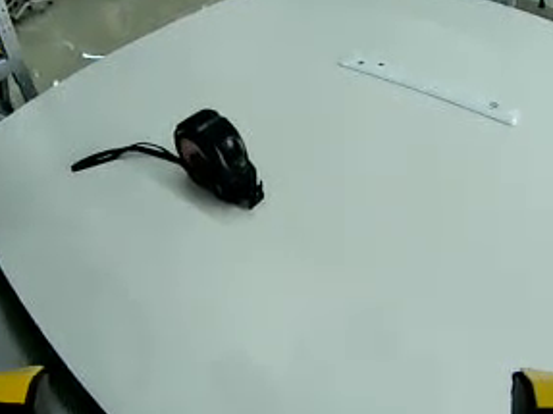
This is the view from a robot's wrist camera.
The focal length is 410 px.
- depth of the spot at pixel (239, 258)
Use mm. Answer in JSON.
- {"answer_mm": 387}
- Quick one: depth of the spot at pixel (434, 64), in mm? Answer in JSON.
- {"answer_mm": 630}
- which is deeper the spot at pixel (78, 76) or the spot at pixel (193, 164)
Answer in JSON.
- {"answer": "spot at pixel (78, 76)"}
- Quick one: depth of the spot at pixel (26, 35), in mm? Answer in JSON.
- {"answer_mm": 3253}
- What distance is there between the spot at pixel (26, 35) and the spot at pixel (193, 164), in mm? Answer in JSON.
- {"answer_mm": 4042}
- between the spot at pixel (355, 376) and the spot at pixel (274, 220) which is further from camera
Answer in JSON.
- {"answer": "spot at pixel (274, 220)"}
